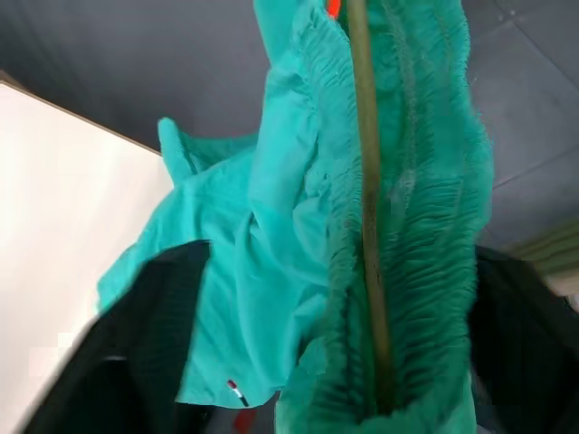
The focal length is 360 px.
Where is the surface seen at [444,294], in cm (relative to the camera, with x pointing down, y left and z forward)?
(1.6, -3.3, 7.4)

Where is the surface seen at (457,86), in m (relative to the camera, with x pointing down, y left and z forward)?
(-0.034, -0.045, 0.092)

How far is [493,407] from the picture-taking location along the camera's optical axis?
68mm

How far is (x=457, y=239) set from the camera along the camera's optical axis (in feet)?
0.26

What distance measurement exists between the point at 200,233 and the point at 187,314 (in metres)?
0.16

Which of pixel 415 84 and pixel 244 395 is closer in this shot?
pixel 415 84

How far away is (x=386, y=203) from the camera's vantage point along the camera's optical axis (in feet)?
0.28

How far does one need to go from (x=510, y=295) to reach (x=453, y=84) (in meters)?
0.06

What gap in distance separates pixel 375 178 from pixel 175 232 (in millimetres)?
180

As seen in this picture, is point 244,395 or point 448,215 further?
point 244,395

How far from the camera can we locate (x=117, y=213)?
313 mm

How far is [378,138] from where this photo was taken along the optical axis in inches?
3.46

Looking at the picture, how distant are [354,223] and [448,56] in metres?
0.05

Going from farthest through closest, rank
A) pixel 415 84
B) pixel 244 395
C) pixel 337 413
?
pixel 244 395 > pixel 415 84 > pixel 337 413

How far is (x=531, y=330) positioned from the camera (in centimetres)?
6.5

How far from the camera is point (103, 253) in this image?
0.998 ft

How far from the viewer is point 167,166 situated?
276 mm

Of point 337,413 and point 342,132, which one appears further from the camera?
point 342,132

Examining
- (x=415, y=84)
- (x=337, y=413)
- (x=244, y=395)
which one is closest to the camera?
(x=337, y=413)

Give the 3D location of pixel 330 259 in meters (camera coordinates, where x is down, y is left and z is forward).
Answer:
(0.010, -0.011, 0.083)

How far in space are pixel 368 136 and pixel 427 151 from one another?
0.02m

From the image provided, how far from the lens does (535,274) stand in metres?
0.07
